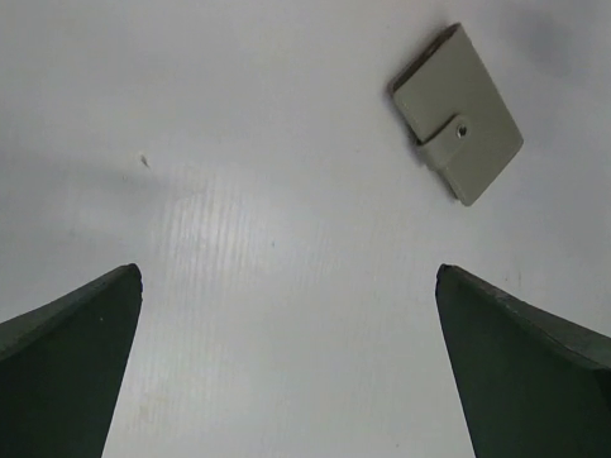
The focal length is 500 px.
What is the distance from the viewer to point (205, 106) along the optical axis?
26.2 cm

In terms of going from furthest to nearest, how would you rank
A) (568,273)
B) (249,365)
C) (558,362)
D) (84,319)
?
(568,273) > (249,365) > (84,319) > (558,362)

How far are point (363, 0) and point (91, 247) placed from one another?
217mm

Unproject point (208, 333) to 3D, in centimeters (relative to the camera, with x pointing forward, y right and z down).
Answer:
(27.8, -5.5, 5.8)

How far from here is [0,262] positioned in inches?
8.75

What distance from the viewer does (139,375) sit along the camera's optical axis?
0.261 m

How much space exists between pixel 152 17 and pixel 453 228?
9.73 inches

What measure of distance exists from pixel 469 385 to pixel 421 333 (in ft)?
0.809

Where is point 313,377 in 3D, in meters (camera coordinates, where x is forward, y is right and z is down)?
(0.319, 0.005, 0.095)

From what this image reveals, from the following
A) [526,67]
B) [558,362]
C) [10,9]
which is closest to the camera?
[558,362]

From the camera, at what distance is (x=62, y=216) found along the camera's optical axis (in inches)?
9.18

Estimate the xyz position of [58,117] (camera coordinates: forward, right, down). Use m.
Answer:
(0.227, -0.116, -0.052)

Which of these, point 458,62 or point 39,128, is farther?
point 458,62

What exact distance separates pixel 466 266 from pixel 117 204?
0.846 ft

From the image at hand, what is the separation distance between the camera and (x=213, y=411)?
28.5cm

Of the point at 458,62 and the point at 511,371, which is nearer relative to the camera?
the point at 511,371

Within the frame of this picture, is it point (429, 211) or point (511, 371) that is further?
point (429, 211)

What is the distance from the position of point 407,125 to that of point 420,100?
2.1 cm

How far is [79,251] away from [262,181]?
0.104 m

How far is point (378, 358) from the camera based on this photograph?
34.5 cm

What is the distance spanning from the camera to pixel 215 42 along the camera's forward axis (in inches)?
10.28

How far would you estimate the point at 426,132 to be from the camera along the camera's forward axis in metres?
0.324

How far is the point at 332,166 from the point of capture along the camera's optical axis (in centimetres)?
30.7
